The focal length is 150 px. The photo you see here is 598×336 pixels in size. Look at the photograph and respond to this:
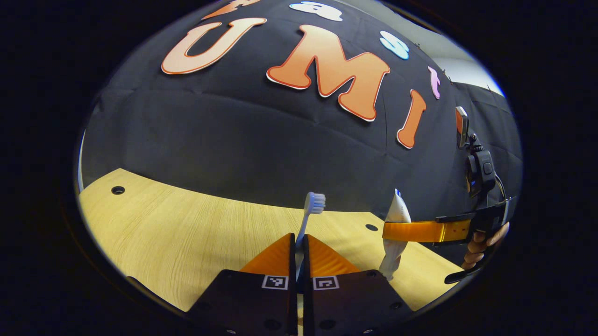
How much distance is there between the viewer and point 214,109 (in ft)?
1.035

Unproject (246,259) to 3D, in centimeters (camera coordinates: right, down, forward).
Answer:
(-9.7, 19.2, 22.6)

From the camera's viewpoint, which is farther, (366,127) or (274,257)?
(366,127)

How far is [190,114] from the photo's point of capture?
29.4 cm

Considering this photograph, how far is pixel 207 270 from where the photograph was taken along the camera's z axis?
0.158 metres

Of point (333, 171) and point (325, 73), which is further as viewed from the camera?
point (333, 171)

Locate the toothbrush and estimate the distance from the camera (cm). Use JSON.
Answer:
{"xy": [309, 202], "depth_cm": 13.9}

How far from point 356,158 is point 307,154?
0.627 feet

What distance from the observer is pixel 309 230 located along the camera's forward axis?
39.2 cm

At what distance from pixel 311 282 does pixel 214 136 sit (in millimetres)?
402

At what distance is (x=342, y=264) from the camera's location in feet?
0.264

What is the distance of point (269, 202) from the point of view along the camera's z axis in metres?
0.468

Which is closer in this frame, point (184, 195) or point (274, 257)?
point (274, 257)

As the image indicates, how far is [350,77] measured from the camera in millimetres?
370

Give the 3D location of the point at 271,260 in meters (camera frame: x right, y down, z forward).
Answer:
(-0.019, 0.071, 0.087)

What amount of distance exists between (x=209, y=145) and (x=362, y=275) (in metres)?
0.422

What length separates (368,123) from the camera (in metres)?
0.461

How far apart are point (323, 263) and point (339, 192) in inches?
19.01
